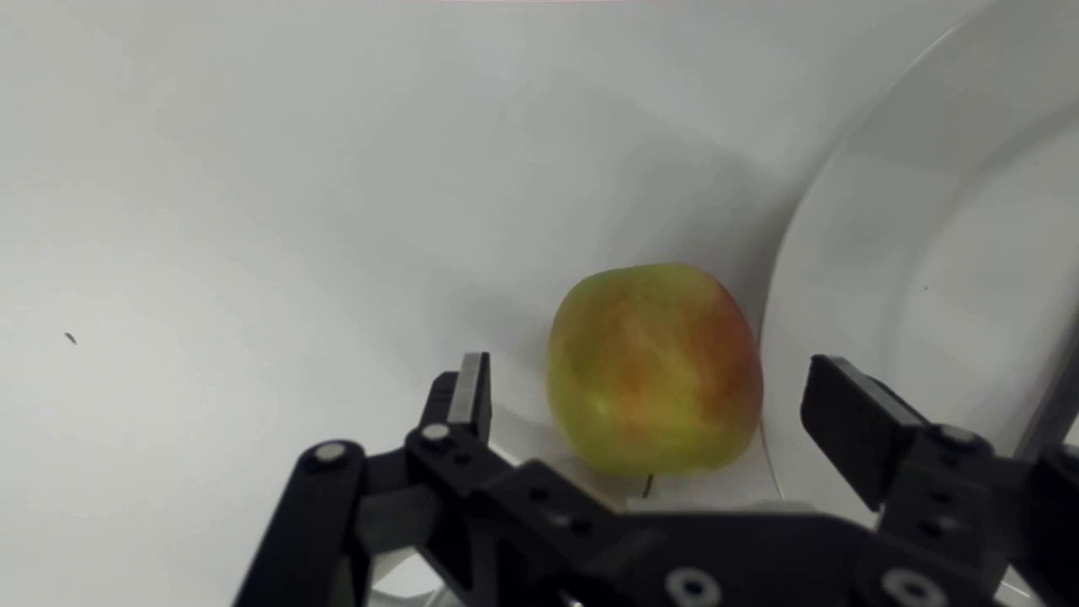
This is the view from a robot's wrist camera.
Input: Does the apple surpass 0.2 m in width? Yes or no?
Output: no
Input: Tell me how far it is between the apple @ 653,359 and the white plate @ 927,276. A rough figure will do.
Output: 0.10 m
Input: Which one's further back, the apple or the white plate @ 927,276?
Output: the white plate
